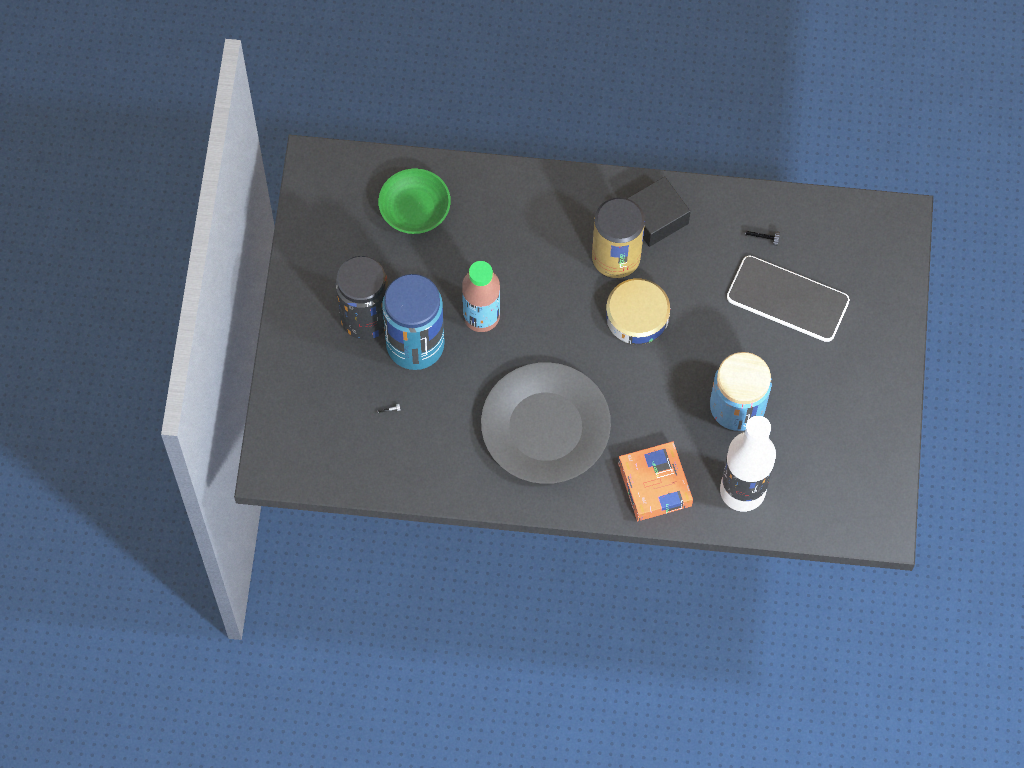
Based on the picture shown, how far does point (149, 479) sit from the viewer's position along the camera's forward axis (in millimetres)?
4220

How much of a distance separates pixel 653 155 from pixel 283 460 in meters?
1.14

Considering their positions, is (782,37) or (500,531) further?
(782,37)

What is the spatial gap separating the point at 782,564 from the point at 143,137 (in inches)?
49.71

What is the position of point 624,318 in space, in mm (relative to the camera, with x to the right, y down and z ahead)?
(149, -87, 3582)

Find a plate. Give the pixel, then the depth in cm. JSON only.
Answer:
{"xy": [545, 423], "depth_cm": 355.9}

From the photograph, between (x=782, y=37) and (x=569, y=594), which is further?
(x=782, y=37)

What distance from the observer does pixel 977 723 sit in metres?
4.08

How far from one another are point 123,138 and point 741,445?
1497 mm

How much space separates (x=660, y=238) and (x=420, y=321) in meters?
0.40

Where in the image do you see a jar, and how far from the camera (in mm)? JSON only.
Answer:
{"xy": [361, 297], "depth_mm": 3484}

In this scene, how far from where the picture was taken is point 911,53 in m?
4.50

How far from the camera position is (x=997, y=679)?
4.11 m

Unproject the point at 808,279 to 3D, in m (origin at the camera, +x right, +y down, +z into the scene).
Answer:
(0.400, -0.141, 3.634)

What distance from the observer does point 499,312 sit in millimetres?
3600

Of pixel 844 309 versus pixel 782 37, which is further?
pixel 782 37

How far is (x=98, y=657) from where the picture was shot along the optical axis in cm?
411.3

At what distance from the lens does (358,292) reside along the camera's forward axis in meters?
3.49

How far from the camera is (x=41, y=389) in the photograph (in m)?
4.28
